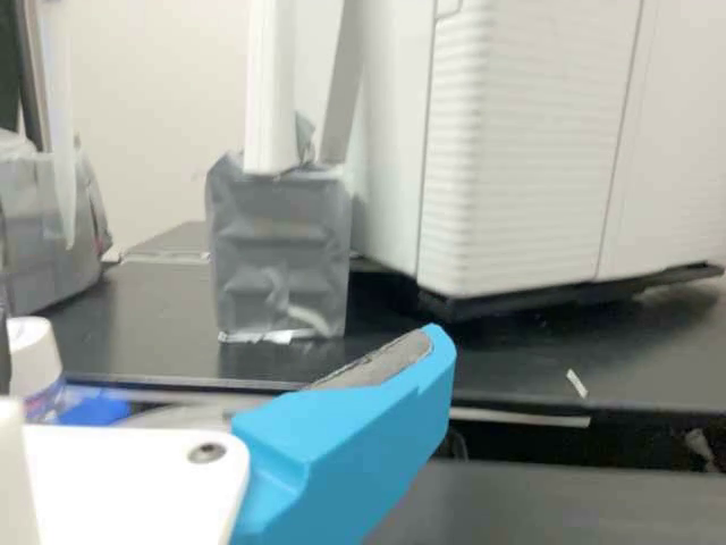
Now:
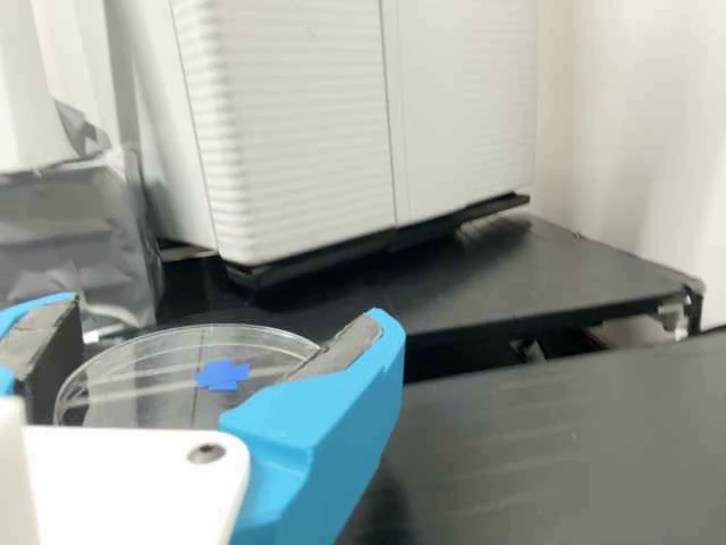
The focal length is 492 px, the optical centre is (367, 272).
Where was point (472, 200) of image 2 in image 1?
[671, 264]
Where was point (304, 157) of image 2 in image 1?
[527, 197]
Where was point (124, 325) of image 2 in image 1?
[315, 331]
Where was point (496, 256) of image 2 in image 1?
[698, 330]
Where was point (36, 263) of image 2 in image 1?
[255, 260]
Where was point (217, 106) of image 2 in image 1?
[462, 137]
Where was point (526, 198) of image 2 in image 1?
[719, 270]
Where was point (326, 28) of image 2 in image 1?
[577, 71]
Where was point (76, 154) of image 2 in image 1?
[298, 163]
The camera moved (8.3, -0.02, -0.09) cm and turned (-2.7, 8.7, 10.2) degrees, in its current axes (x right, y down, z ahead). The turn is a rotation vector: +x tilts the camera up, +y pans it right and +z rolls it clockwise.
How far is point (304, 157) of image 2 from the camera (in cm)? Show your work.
In image 1: (527, 197)
Lens distortion: small
Without the rotation = (527, 197) rotated by (2.7, -8.7, -10.2) degrees = (432, 156)
Disparity in x = 432 - 304 = 128 px
Pixels from centre = 432 - 367 = 65 px
Depth = (focal length * move right - pixels from centre * move ahead) / disparity = (492 * 8.3 - 65 * (-0.09)) / 128 = (4083.6 - (-5.85)) / 128 = 4089.45 / 128 = 31.9 cm
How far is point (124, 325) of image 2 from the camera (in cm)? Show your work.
In image 1: (315, 331)
Lens distortion: small
Without the rotation = (315, 331) rotated by (2.7, -8.7, -10.2) degrees = (248, 324)
Disparity in x = 248 - 124 = 124 px
Pixels from centre = 248 - 367 = -119 px
Depth = (focal length * move right - pixels from centre * move ahead) / disparity = (492 * 8.3 - (-119) * (-0.09)) / 124 = (4083.6 - 10.71) / 124 = 4072.89 / 124 = 32.8 cm
